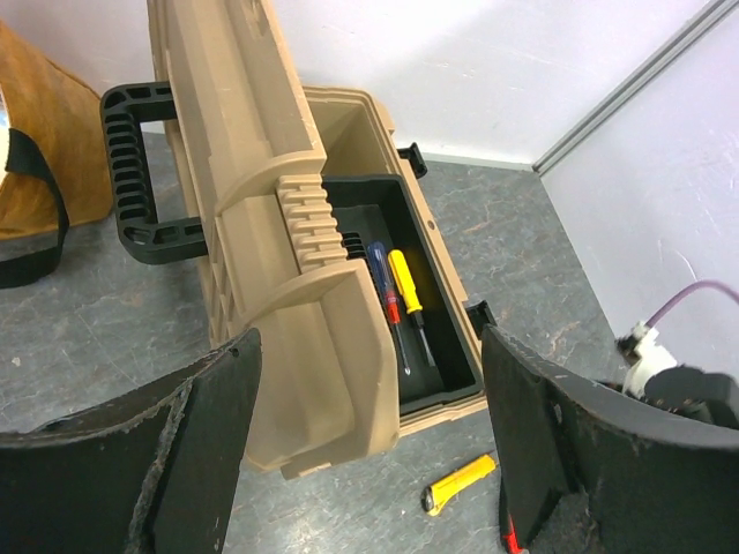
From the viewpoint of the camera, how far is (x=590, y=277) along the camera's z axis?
97.2cm

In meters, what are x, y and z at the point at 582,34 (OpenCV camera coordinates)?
(0.344, -0.408, 0.748)

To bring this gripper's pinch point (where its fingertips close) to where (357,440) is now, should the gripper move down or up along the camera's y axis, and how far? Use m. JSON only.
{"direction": "down", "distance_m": 0.044}

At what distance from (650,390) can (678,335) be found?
516mm

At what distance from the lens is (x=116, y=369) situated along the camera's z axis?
19.69 inches

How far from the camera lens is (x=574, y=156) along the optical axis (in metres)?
1.012

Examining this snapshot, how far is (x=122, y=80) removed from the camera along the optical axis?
2.012 feet

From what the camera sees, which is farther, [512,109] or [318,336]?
[512,109]

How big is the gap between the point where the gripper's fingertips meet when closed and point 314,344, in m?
0.041

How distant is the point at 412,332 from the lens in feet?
1.744

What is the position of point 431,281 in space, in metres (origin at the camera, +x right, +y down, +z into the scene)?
(0.064, 0.003, 0.531)

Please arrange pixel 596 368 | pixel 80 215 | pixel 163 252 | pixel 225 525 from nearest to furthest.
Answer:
1. pixel 225 525
2. pixel 163 252
3. pixel 80 215
4. pixel 596 368

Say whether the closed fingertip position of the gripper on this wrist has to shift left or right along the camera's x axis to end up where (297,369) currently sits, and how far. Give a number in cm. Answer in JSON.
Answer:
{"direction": "left", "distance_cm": 2.9}

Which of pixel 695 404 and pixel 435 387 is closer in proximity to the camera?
pixel 695 404

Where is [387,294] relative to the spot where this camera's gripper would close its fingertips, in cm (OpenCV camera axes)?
(1.5, 0.0, 37.6)

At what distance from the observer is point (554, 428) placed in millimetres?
86

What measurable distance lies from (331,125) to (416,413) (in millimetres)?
418

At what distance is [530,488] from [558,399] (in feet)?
0.090

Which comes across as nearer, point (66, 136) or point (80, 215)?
point (66, 136)

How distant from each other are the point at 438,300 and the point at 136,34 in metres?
0.501

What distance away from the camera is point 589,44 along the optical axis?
0.772 m

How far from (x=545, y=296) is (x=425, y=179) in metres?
0.321

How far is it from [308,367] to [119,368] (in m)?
0.421

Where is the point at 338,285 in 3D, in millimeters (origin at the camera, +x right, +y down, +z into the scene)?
(-15, 3, 182)

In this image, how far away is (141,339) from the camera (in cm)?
52.6

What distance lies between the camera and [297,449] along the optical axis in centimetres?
18.3

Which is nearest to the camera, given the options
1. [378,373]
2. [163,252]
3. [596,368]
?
[378,373]
